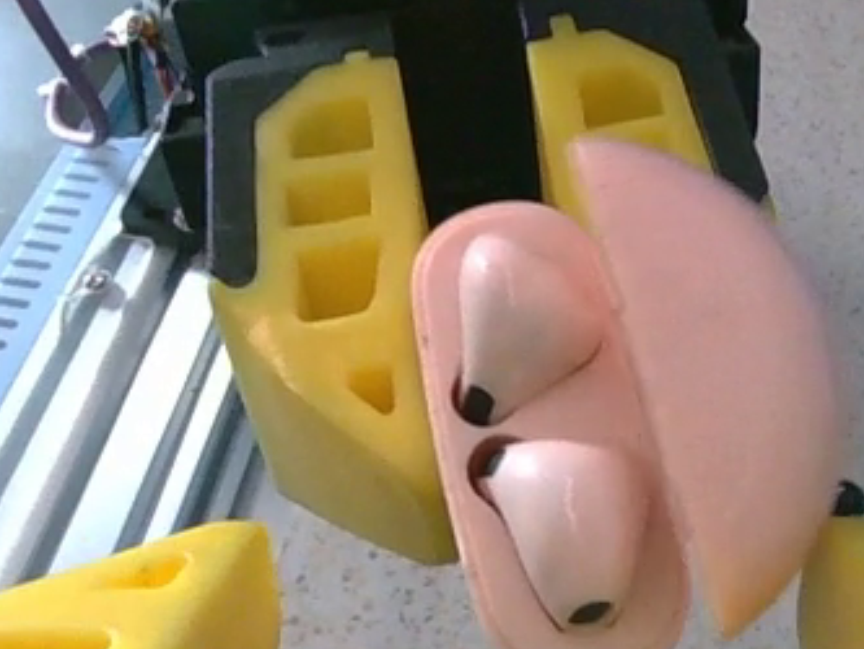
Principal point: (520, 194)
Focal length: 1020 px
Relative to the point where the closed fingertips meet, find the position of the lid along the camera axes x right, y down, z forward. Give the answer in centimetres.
(1.5, -1.8, -0.7)
